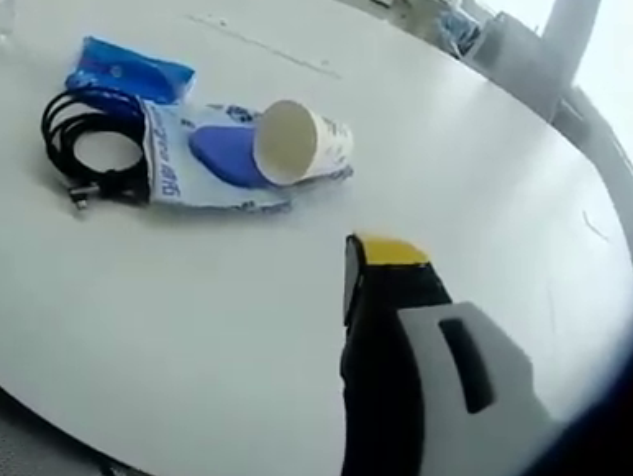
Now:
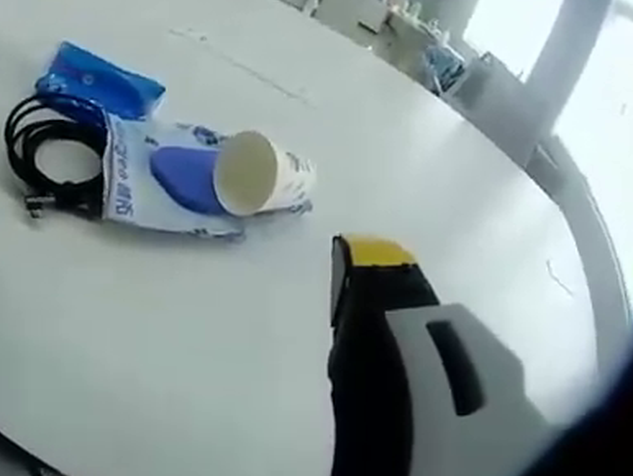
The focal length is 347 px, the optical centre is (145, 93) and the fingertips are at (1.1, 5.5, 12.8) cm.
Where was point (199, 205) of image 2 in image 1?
[241, 180]
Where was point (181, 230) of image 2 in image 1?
[228, 205]
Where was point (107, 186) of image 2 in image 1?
[151, 169]
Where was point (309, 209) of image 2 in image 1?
[349, 174]
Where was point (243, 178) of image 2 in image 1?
[283, 147]
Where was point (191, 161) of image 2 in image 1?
[229, 138]
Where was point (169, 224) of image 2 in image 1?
[216, 200]
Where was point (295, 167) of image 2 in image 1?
[332, 132]
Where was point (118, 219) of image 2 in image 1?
[166, 200]
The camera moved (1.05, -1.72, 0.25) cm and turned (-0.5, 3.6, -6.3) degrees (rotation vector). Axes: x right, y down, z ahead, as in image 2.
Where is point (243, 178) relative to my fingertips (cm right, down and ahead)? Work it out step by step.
In image 1: (283, 147)
Lens distortion: small
Corrected for the turn = (283, 147) rotated by (0.5, -3.6, 6.3) degrees = (252, 156)
Shift in y = 156 − 178 = -22 px
Pixels from centre = 156 − 93 = 63 px
Depth = (focal length × move down − pixels from centre × move ahead) ÷ shift = (347 × (-1.72) − 63 × 0.25) ÷ (-22) = (-596.84 − 15.75) ÷ (-22) = -612.59 ÷ (-22) = 27.8 cm
Right of the camera ≈ 8.3 cm
Down from the camera ≈ 7.2 cm
Offset = (right, down, depth) − fingertips = (8.3, 7.2, 27.8) − (1.1, 5.5, 12.8) = (7.2, 1.7, 15.0) cm
Is that point where the fingertips would close? no
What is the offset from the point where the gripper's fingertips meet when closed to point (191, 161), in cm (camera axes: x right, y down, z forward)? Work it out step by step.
In image 1: (229, 138)
Lens distortion: small
Corrected for the turn = (229, 138) rotated by (0.5, -3.6, 6.3) degrees = (201, 142)
Shift in y = 142 − 161 = -19 px
Pixels from centre = 142 − 93 = 49 px
Depth = (focal length × move down − pixels from centre × move ahead) ÷ shift = (347 × (-1.72) − 49 × 0.25) ÷ (-19) = (-596.84 − 12.25) ÷ (-19) = -609.09 ÷ (-19) = 32.1 cm
Right of the camera ≈ 4.3 cm
Down from the camera ≈ 6.5 cm
Offset = (right, down, depth) − fingertips = (4.3, 6.5, 32.1) − (1.1, 5.5, 12.8) = (3.2, 1.0, 19.3) cm
Is that point where the fingertips would close? no
